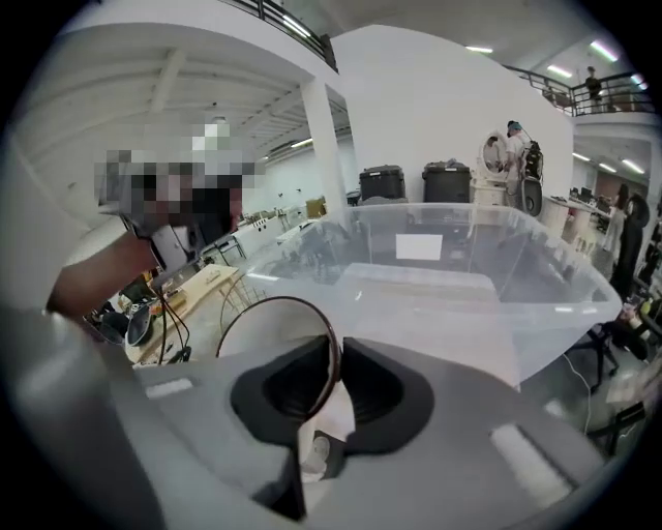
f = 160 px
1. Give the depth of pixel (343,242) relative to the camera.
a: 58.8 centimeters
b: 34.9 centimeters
a: 58.8 centimeters
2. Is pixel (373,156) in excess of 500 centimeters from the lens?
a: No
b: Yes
a: No
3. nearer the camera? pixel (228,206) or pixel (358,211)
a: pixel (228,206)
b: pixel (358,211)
a: pixel (228,206)
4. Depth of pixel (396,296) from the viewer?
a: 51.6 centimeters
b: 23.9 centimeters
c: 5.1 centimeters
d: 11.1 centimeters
a: 51.6 centimeters
